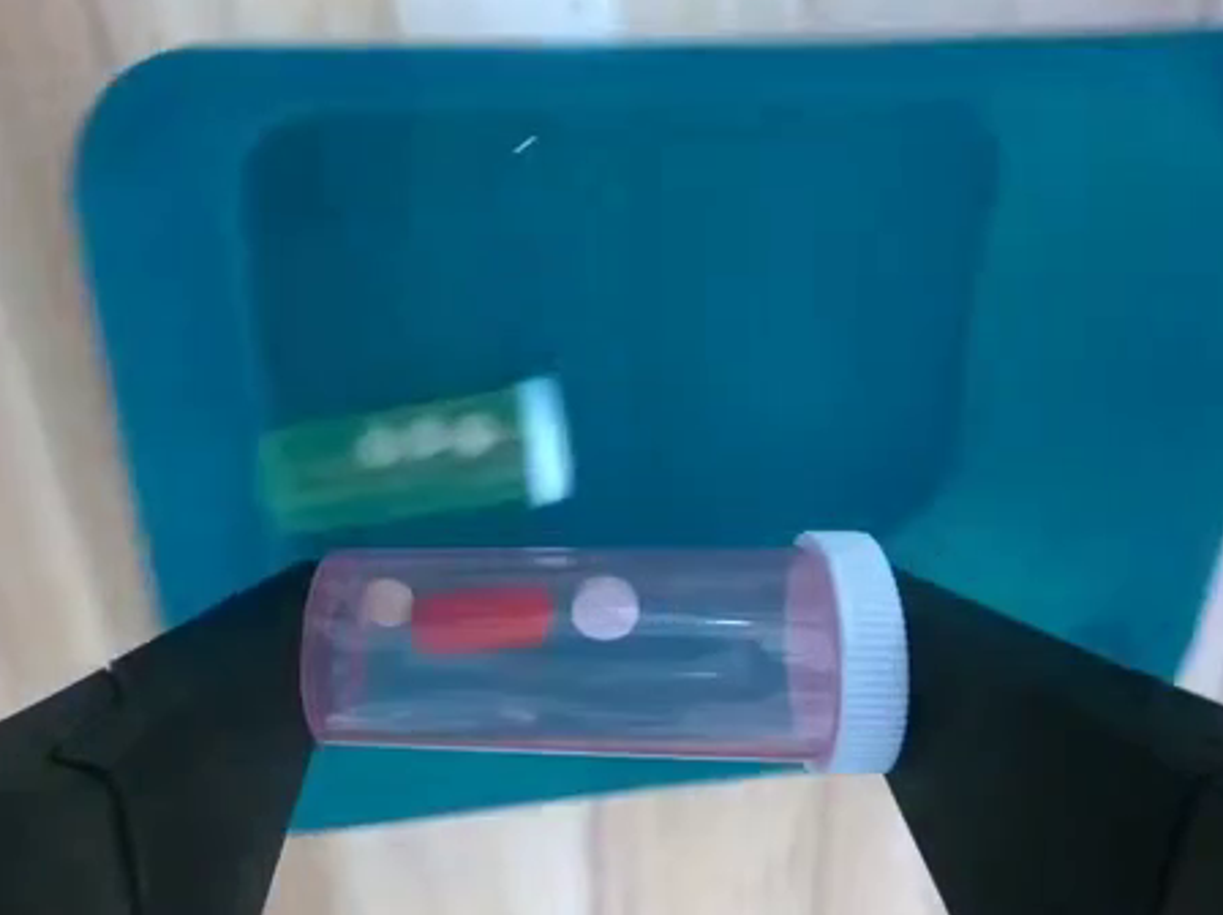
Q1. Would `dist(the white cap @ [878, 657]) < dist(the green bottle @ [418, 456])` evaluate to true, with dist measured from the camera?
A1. Yes

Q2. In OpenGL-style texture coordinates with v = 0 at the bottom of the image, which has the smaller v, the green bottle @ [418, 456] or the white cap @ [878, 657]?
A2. The white cap

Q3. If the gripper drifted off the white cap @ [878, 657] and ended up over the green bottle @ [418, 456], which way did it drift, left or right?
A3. Left

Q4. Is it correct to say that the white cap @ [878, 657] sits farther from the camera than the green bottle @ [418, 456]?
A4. No

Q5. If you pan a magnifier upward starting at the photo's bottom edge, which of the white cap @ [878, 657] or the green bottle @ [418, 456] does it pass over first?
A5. The white cap

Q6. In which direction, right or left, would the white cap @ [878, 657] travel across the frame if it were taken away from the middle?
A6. Right

